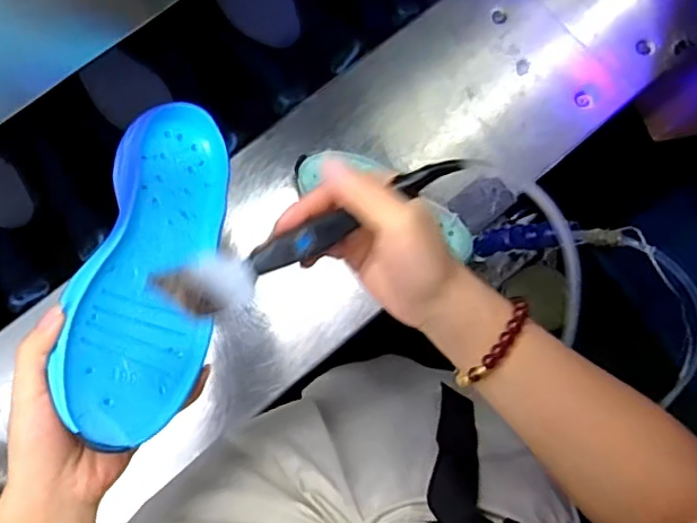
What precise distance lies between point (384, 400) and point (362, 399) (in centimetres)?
2.0

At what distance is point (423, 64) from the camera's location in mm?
735

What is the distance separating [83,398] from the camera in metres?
0.348

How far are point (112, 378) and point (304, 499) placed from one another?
0.158m

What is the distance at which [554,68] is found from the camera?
2.529ft

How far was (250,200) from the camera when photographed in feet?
2.226

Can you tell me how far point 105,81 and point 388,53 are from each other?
0.330 meters

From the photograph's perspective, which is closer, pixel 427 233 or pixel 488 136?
pixel 427 233

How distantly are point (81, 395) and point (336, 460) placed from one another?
0.199 metres

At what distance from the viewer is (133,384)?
0.375 m

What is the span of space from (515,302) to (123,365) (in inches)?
9.19

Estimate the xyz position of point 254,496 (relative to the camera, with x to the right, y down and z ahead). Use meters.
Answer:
(-0.070, 0.170, 0.462)

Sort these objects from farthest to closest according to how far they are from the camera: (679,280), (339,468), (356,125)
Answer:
(356,125), (679,280), (339,468)

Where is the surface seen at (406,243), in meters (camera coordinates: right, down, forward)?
(0.028, -0.010, 0.324)

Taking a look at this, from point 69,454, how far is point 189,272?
0.129 m

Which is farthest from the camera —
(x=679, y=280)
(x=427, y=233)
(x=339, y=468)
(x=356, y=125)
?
(x=356, y=125)

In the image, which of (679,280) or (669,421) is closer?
(669,421)

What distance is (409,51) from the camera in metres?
0.740

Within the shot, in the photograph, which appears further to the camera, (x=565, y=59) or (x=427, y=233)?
(x=565, y=59)

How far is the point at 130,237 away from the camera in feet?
1.341

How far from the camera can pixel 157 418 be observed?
370 mm

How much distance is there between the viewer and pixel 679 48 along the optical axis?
793mm

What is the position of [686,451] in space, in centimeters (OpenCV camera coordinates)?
(17.8, 10.0, 35.2)
